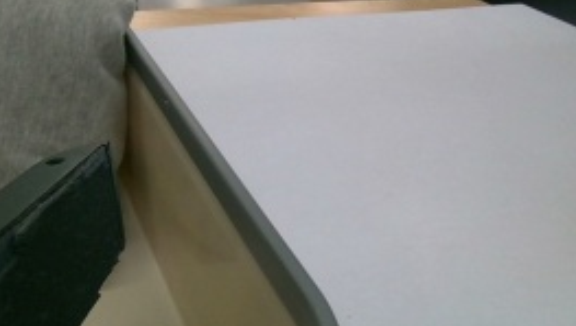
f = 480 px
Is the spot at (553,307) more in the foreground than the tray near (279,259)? no
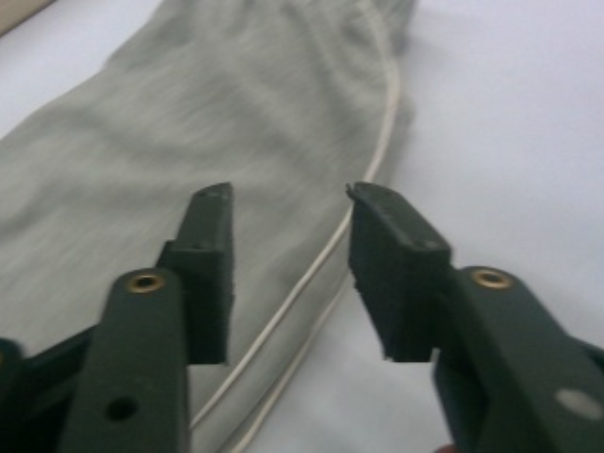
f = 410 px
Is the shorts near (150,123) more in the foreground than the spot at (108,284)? no
